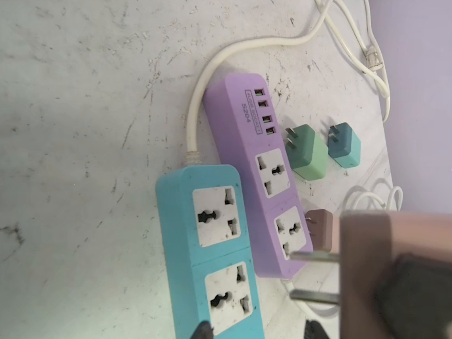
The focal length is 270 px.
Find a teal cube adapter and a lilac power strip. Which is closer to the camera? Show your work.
Teal cube adapter: pixel (344, 148), depth ≈ 34.0 cm
Lilac power strip: pixel (260, 172), depth ≈ 21.0 cm
Depths: 21.0 < 34.0
Answer: lilac power strip
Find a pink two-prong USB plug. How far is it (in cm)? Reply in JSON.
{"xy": [437, 239], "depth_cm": 7.0}
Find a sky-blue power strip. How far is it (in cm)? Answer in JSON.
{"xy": [214, 255], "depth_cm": 16.9}
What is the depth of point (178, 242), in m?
0.17
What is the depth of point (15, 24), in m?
0.14
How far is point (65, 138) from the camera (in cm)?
14.8
